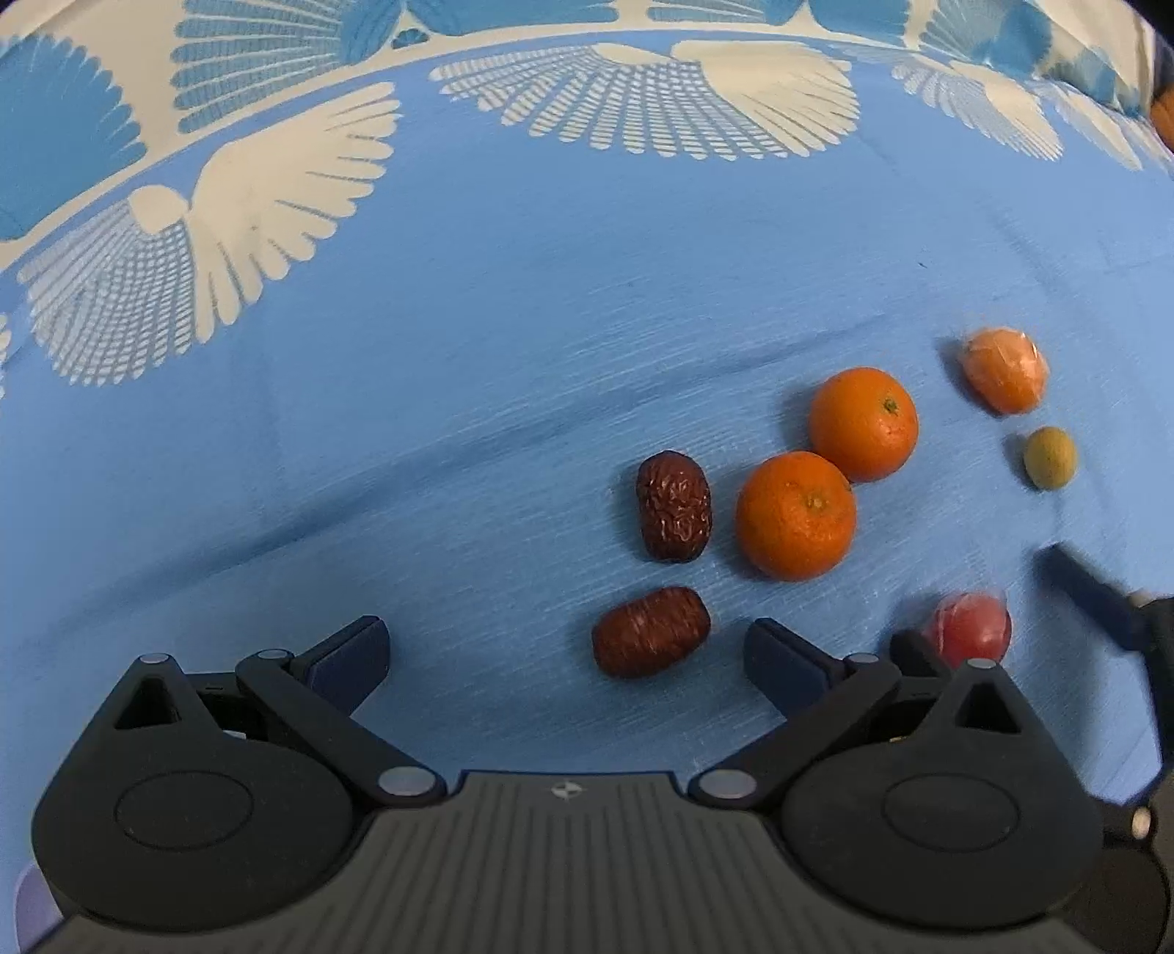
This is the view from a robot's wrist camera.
Would the orange fruit at pixel <797, 505> have to move rightward in the picture to reach its centre?
A) no
B) yes
A) no
Could the gripper sweep through the whole right half of the photo and hit the orange fruit at pixel <797, 505>?
A) no
B) yes
B) yes
